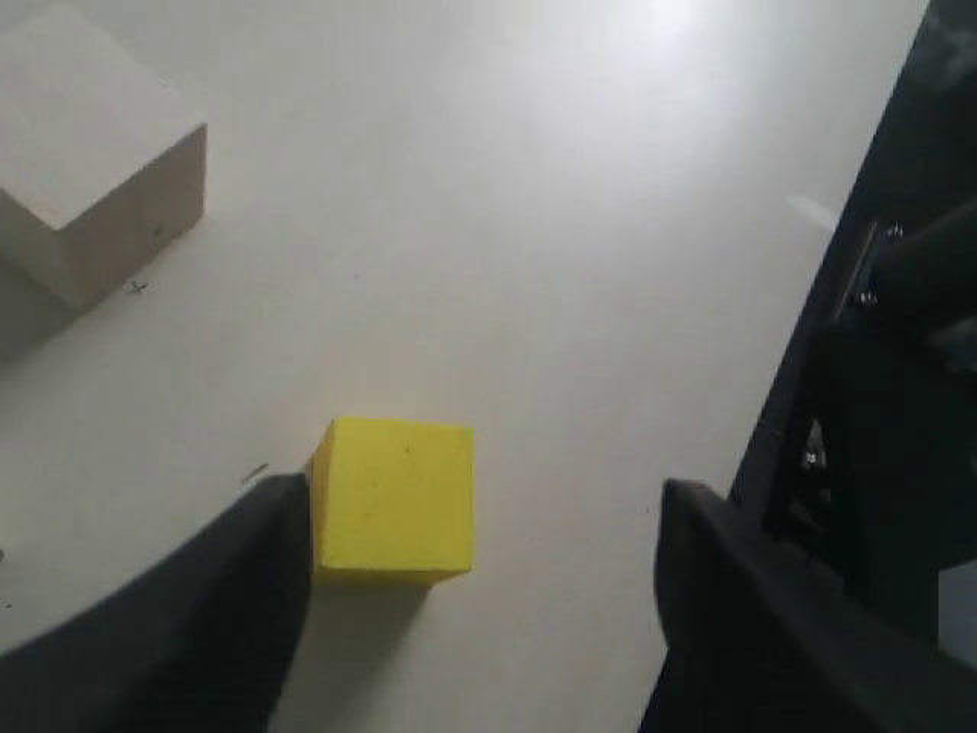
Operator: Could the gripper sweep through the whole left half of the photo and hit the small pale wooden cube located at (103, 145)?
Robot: yes
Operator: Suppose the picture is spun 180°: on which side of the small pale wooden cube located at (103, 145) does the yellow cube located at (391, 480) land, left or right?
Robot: left
